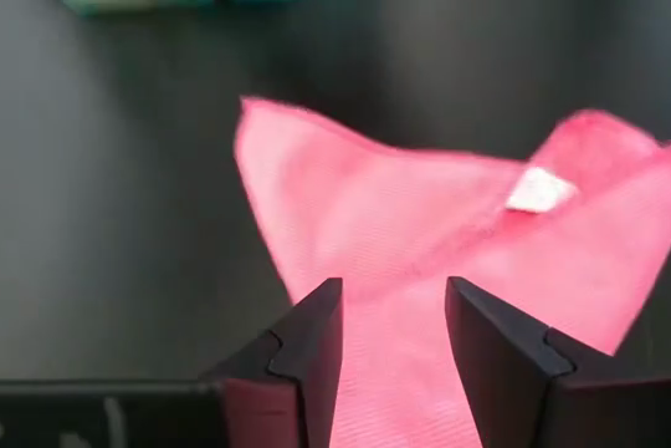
Prompt: Which way along the left-right axis of the frame is the hand from the pink towel near [553, 228]?
(1) left
(2) right
Response: (1)

Prompt: If I nudge the gripper to the left, will it move toward the white care label near [543, 191]?
(1) No
(2) Yes
Response: (1)

